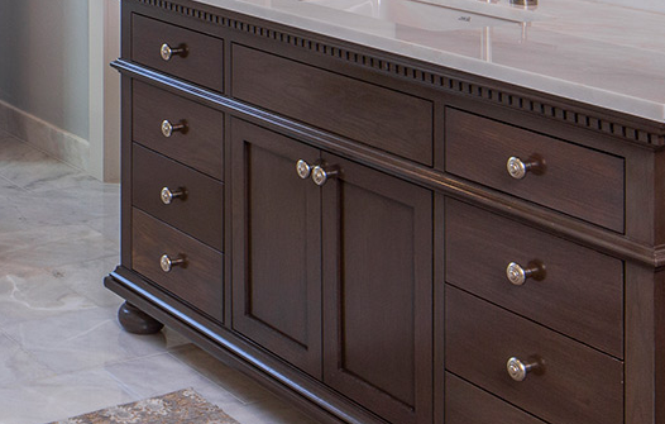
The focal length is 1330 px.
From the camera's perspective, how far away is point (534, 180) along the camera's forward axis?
6.13ft

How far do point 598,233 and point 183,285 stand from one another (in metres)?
1.33

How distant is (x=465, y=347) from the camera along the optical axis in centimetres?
208

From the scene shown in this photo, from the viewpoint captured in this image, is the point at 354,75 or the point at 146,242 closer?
the point at 354,75

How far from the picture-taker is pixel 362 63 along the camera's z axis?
219cm

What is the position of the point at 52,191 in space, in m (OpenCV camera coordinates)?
(-0.91, -0.07, 4.36)

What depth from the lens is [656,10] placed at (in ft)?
7.61

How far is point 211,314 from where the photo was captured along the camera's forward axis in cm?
281

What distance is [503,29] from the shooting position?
2.18m

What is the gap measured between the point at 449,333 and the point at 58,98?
116 inches

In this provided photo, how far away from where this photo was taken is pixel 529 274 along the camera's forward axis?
191cm

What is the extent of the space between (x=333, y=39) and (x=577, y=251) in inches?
24.7

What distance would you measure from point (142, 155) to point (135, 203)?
125 mm

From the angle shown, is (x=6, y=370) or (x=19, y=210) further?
(x=19, y=210)

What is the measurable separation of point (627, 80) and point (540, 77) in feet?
0.38

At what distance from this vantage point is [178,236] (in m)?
2.90

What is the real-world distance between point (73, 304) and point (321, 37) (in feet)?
4.46

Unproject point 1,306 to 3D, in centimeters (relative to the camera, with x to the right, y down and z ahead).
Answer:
(-82, 23, 333)

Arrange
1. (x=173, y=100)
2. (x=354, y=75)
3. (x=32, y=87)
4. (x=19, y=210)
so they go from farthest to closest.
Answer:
(x=32, y=87) > (x=19, y=210) > (x=173, y=100) > (x=354, y=75)

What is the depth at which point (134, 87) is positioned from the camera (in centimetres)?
299

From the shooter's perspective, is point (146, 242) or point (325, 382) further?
point (146, 242)

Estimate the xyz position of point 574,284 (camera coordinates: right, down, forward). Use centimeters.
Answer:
(33, 10, 183)

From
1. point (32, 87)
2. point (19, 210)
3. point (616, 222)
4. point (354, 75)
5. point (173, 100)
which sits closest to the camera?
point (616, 222)
